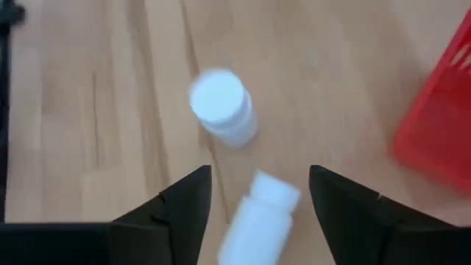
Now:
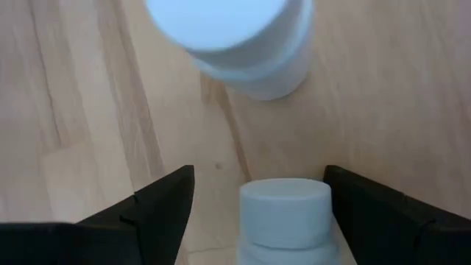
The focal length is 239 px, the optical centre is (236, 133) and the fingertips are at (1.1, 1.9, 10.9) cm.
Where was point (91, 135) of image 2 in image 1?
[123, 161]
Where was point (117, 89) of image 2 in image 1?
[146, 134]
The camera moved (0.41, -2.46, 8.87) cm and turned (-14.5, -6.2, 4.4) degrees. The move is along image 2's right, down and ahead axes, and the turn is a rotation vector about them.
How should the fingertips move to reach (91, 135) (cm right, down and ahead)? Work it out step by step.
In image 1: (123, 161)
Lens distortion: small
Without the rotation = (123, 161) rotated by (14.5, 6.2, -4.4) degrees = (154, 108)
Disparity in x = 154 - 91 = 63 px
Pixels from centre = 154 - 236 = -82 px
Depth = (focal length * move right - pixels from centre * move ahead) / disparity = (239 * 0.41 - (-82) * 8.87) / 63 = (97.99 - (-727.34)) / 63 = 825.33 / 63 = 13.1 cm
Right of the camera = (x - centre x) * depth / focal length = (91 - 236) * 13.1 / 239 = -7.9 cm
Down from the camera = (y - centre y) * depth / focal length = (135 - 133) * 13.1 / 239 = 0.1 cm
Offset = (right, down, depth) - fingertips = (-7.9, 0.1, 13.1) - (1.1, 1.9, 10.9) = (-9.0, -1.8, 2.2) cm
Between the fingers? no
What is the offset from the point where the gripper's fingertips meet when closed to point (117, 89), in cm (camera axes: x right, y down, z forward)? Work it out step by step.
In image 1: (146, 134)
Lens distortion: small
Without the rotation = (146, 134) rotated by (14.5, 6.2, -4.4) degrees = (171, 79)
Disparity in x = 171 - 117 = 54 px
Pixels from centre = 171 - 236 = -65 px
Depth = (focal length * move right - pixels from centre * move ahead) / disparity = (239 * 0.41 - (-65) * 8.87) / 54 = (97.99 - (-576.55)) / 54 = 674.54 / 54 = 12.5 cm
Right of the camera = (x - centre x) * depth / focal length = (117 - 236) * 12.5 / 239 = -6.2 cm
Down from the camera = (y - centre y) * depth / focal length = (89 - 133) * 12.5 / 239 = -2.3 cm
Offset = (right, down, depth) - fingertips = (-6.2, -2.3, 12.5) - (1.1, 1.9, 10.9) = (-7.3, -4.2, 1.6) cm
Between the fingers? no
